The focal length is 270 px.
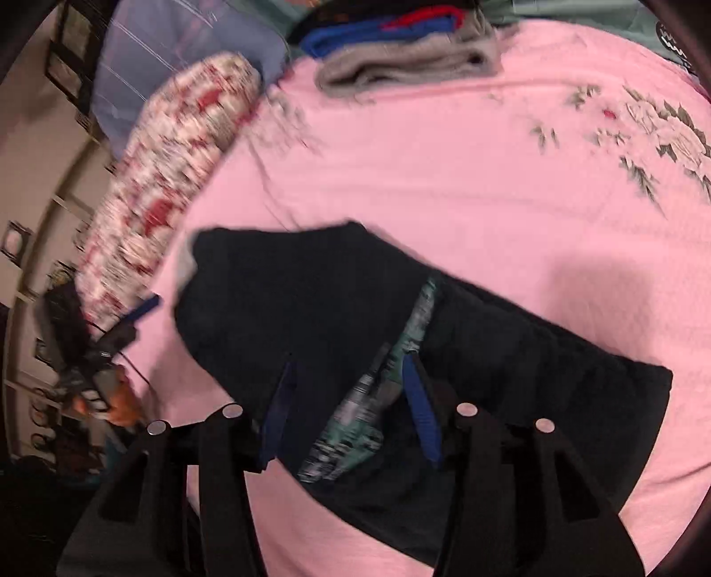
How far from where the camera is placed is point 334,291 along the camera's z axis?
19.6 cm

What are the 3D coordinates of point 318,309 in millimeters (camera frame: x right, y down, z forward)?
(-24, 14, 198)

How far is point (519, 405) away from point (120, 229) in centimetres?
66.7

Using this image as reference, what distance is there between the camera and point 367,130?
11.33 inches

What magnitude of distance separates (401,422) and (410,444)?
0.052 ft

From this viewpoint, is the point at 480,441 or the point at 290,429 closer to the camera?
the point at 480,441

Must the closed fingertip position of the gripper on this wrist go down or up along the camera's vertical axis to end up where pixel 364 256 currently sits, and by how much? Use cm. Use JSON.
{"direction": "up", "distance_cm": 6.1}

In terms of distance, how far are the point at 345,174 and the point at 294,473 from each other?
28.6 cm

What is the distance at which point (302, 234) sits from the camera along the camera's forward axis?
232 mm

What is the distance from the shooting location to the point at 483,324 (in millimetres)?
155

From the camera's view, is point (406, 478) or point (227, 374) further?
point (227, 374)

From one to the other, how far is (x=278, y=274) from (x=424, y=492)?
0.198 meters

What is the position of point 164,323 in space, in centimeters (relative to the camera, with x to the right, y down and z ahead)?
(-29.2, 5.1, 35.0)

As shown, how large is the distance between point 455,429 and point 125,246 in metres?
0.606

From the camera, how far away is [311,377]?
0.606 ft

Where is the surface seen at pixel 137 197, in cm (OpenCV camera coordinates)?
(-44.8, -19.5, 41.7)

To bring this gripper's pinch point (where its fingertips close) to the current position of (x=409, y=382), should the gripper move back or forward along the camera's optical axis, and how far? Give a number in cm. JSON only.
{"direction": "back", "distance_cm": 2.1}

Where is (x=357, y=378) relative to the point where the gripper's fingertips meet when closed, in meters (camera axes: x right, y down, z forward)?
(0.002, 0.020, 0.039)

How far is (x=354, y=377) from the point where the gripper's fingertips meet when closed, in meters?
0.045

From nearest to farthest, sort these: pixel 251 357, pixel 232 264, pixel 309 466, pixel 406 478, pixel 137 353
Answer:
pixel 406 478
pixel 309 466
pixel 251 357
pixel 232 264
pixel 137 353

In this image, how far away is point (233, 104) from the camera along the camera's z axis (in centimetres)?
47.8

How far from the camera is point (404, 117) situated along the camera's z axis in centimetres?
26.7

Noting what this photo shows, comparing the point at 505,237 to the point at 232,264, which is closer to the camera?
the point at 505,237

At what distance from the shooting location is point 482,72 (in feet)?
0.694

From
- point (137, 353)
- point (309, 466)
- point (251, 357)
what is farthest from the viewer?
point (137, 353)

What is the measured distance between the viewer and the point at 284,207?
30.8 cm

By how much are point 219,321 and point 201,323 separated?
3.4 cm
